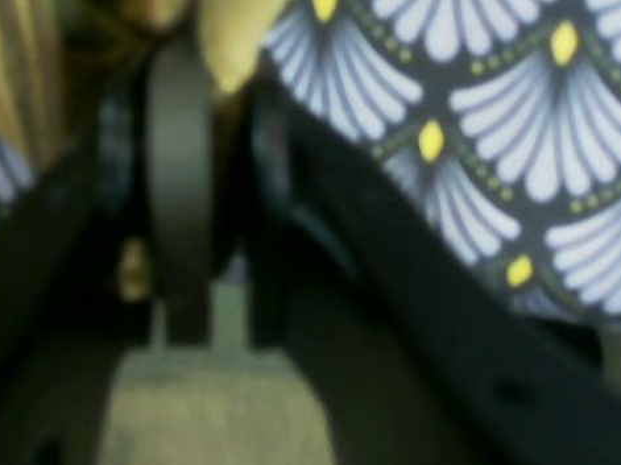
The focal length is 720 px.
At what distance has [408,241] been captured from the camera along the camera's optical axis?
0.079 meters

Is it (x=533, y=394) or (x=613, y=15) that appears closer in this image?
(x=533, y=394)

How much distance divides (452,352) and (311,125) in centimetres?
4.0

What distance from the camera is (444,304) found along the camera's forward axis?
71 millimetres

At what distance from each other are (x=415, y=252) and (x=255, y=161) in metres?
0.025

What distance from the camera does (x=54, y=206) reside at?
0.266ft

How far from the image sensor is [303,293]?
0.091 meters

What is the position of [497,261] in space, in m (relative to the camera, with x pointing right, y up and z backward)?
(0.030, -0.004, -0.126)

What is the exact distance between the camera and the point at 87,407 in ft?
0.277

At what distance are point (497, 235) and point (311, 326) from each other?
4.7 centimetres

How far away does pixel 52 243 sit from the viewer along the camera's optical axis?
0.075 m

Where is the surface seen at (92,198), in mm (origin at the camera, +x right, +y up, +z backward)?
(-26, 4, -82)

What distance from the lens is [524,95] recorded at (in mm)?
119

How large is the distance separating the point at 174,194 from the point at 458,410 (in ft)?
0.148

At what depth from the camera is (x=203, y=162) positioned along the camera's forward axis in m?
0.091

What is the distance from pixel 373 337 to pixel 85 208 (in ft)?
0.115

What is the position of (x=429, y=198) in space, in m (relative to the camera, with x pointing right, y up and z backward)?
(0.019, 0.006, -0.123)

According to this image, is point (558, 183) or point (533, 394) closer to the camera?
point (533, 394)

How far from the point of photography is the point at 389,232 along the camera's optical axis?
0.262 feet
